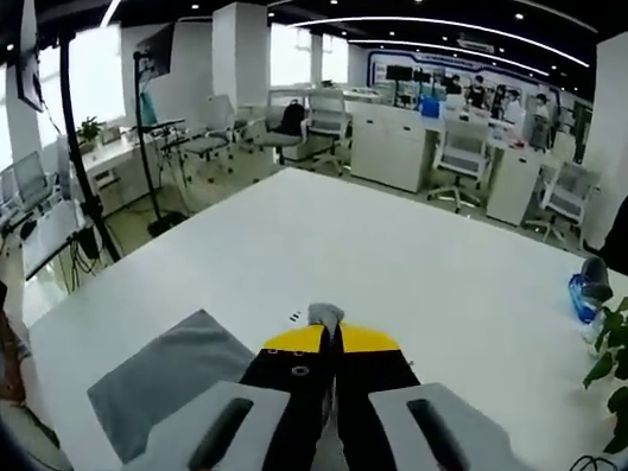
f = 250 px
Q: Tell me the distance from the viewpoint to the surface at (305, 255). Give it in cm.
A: Its depth is about 61 cm.
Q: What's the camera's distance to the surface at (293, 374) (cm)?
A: Around 8 cm.
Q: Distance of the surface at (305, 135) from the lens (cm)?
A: The camera is 238 cm from the surface at (305, 135).
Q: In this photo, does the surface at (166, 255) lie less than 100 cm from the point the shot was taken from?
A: Yep.
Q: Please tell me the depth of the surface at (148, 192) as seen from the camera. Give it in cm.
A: Maybe 253 cm.
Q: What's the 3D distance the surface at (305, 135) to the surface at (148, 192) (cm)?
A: 198 cm
